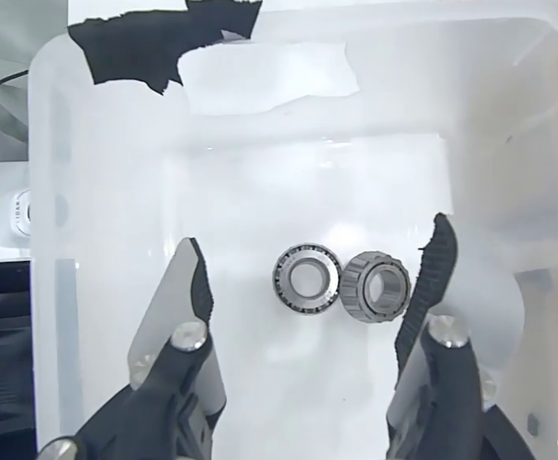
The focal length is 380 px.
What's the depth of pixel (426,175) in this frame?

8.5 in

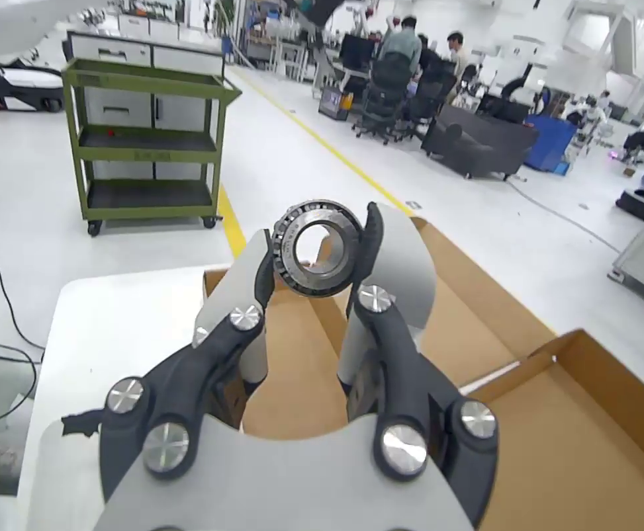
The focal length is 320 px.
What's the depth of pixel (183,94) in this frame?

48.9 in

